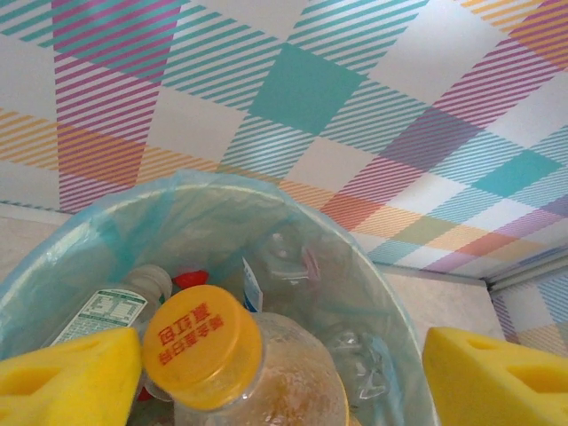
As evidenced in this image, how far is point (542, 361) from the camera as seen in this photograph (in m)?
0.070

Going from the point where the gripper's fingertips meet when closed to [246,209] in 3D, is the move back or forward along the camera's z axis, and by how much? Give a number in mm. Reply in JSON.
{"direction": "forward", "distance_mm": 152}

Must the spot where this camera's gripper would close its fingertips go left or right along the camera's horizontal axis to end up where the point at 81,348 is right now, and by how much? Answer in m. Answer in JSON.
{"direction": "left", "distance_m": 0.045}

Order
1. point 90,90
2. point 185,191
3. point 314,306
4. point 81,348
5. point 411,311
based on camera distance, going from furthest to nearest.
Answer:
point 411,311 → point 90,90 → point 314,306 → point 185,191 → point 81,348

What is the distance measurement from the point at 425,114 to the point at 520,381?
1.193 feet

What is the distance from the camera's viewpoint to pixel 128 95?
333 mm

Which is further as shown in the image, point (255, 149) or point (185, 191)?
point (255, 149)

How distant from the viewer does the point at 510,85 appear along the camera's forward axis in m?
0.353

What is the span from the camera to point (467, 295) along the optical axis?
78.5cm

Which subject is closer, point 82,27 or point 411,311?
point 82,27

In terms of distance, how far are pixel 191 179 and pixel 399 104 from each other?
0.810 feet

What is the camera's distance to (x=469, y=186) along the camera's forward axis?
1.671ft

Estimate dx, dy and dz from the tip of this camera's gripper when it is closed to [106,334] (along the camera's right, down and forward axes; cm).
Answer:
(-4.3, -0.6, -0.9)

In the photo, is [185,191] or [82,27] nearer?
[185,191]

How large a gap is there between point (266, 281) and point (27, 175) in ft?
1.105

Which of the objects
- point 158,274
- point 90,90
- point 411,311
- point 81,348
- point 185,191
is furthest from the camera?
point 411,311

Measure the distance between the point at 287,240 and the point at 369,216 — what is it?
0.331m

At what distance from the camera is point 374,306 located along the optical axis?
0.257 m

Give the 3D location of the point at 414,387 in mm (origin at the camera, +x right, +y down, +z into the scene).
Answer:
(94, 121, 241)

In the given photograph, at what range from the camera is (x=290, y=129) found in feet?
1.268

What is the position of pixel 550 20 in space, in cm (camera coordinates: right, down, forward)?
(23.2, -16.5, 29.6)

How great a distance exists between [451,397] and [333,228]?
0.182 meters

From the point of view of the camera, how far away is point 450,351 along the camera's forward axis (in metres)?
0.080

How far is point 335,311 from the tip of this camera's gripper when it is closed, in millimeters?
197

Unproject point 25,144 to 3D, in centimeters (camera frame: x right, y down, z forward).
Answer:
(-27.8, -7.7, 37.7)

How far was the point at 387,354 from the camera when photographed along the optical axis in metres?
0.252

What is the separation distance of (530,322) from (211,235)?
86.6cm
